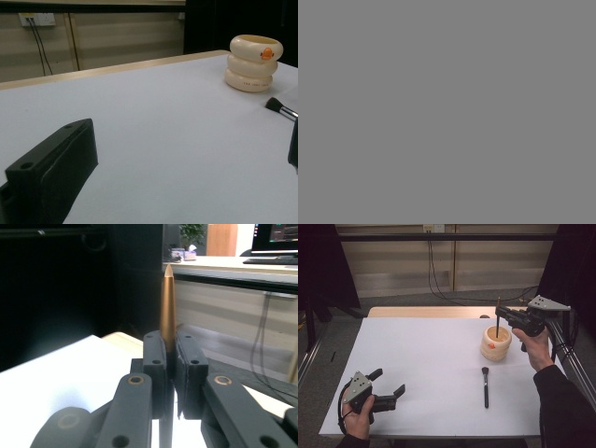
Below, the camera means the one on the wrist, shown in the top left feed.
From this photo, how wide is the cream holder at [253, 63]? A rough figure will do.
Answer: To grasp the cream holder at [253, 63], the gripper must open about 10 cm.
